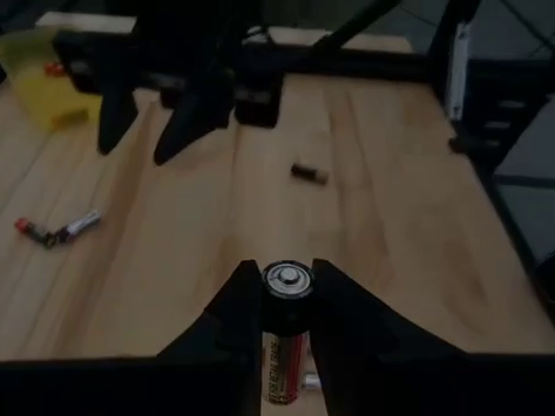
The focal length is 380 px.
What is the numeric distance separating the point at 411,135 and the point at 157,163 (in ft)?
1.416

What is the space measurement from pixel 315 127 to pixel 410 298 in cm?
29.1

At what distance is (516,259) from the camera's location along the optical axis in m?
0.438

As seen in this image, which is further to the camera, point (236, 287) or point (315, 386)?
point (315, 386)

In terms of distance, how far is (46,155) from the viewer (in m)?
0.479

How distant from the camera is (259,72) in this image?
0.279 metres

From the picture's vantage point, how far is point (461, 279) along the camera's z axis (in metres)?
0.413

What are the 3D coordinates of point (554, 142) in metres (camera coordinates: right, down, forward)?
(1.459, -0.347, 2.095)

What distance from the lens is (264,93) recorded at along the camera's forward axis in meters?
0.291

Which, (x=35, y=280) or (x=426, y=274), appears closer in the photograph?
(x=35, y=280)

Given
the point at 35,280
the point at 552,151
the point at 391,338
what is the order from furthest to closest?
the point at 552,151, the point at 35,280, the point at 391,338

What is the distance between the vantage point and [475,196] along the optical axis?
0.503 metres

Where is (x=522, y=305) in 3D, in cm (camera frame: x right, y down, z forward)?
(24.8, 9.9, 39.8)

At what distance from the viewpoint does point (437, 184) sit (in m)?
0.512

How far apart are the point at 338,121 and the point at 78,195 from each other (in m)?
0.382

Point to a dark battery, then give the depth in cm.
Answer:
(285,332), 9.2 cm

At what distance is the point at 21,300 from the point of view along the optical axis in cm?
34.3

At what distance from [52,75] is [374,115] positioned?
523mm
